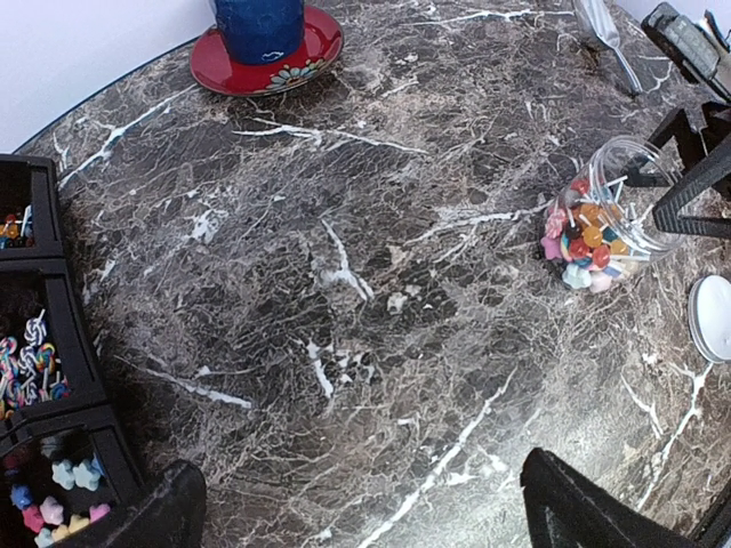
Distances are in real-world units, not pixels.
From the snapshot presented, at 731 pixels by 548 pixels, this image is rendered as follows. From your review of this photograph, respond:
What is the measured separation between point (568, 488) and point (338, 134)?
1.015ft

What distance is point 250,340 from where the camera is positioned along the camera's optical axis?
263 mm

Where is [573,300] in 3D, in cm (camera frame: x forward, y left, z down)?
(27.5, -17.1, 1.9)

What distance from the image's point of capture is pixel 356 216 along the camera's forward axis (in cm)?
29.5

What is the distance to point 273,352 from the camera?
0.858ft

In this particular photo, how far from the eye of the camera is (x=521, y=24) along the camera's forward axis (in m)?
0.389

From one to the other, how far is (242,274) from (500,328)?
0.191 metres

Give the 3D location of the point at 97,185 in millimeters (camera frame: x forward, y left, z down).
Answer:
(306, 242, -85)

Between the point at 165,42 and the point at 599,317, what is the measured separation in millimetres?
534

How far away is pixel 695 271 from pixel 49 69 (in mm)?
711

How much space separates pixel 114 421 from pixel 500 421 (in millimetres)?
261

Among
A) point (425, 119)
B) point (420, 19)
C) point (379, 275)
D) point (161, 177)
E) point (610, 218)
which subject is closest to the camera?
point (610, 218)

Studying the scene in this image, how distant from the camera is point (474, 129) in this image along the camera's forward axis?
32.6 cm

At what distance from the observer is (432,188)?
304mm

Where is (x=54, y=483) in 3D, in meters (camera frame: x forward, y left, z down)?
(0.215, 0.238, 0.164)

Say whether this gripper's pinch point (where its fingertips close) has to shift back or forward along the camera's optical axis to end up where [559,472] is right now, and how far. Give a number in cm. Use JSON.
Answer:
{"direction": "back", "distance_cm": 1.7}

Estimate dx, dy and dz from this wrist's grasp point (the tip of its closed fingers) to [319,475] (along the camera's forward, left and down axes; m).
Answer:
(0.142, 0.027, 0.077)

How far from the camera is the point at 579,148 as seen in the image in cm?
32.4

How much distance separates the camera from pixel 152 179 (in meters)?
0.307

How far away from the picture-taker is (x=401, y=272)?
0.922ft

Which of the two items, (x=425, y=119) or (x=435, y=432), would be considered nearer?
(x=435, y=432)

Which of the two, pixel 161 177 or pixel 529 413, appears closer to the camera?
pixel 529 413

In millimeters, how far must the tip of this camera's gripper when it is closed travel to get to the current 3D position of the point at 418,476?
167

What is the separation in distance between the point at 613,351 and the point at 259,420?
0.893ft

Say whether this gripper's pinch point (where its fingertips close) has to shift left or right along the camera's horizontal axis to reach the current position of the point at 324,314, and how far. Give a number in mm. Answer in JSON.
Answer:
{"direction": "left", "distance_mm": 24}

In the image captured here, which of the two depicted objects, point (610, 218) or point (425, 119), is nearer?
point (610, 218)

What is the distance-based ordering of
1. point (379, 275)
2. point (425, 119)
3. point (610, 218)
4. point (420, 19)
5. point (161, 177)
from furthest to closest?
point (420, 19), point (425, 119), point (161, 177), point (379, 275), point (610, 218)
